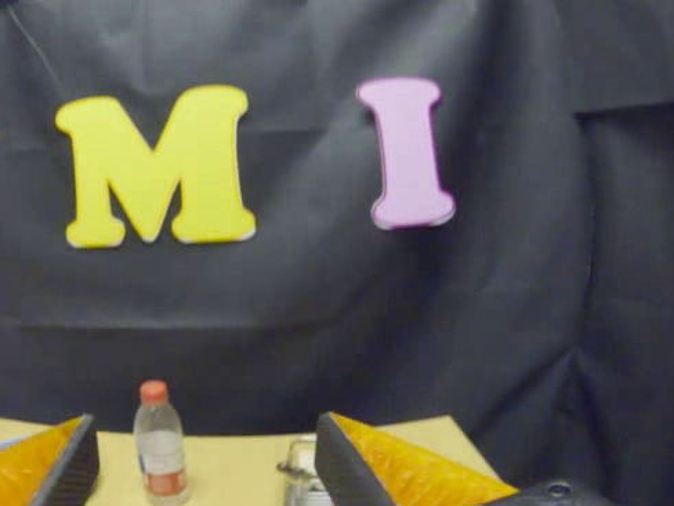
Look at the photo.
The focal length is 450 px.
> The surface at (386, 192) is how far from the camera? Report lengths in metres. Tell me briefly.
0.817 m.
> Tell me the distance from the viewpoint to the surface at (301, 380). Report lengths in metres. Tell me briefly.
Depth: 0.860 m.
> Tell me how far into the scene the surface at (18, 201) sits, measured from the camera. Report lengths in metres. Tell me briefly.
Maybe 0.689 m.
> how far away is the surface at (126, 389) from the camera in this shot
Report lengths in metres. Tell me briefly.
About 0.780 m.
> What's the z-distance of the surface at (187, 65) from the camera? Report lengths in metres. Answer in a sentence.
It's about 0.719 m away.
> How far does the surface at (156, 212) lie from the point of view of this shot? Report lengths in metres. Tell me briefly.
0.757 m from the camera.
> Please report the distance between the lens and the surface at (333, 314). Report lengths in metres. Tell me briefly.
Depth: 0.848 m.
